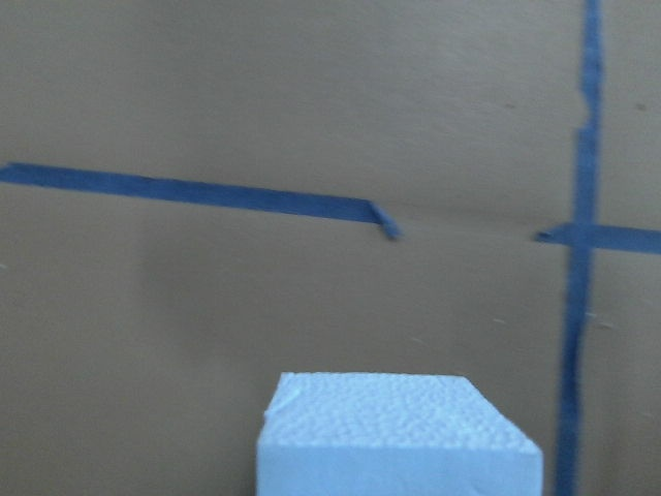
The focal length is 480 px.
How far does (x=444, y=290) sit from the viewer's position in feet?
0.667

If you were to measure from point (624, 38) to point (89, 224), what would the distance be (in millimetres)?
248

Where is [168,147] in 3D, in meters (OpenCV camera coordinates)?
(-0.073, -0.044, 0.213)

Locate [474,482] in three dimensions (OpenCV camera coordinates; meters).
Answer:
(0.030, 0.049, 0.100)

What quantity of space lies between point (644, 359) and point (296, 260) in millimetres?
151

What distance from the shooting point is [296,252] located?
20.8 centimetres

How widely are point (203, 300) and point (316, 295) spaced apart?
0.049 meters

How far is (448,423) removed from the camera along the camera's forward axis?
11.6 centimetres

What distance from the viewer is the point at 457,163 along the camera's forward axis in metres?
0.206

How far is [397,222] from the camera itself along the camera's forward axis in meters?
0.206

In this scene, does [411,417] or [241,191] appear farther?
[241,191]

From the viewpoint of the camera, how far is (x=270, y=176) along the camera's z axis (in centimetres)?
21.0

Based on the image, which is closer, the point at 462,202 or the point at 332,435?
the point at 332,435

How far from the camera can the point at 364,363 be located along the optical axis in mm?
204

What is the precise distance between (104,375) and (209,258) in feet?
0.227

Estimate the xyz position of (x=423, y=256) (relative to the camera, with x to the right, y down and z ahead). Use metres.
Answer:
(0.039, 0.004, 0.204)

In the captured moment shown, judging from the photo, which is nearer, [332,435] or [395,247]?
[332,435]

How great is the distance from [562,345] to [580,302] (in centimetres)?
2.0

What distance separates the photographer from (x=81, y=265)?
21.4cm

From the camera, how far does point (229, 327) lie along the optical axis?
0.681ft

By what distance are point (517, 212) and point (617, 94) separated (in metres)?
0.066
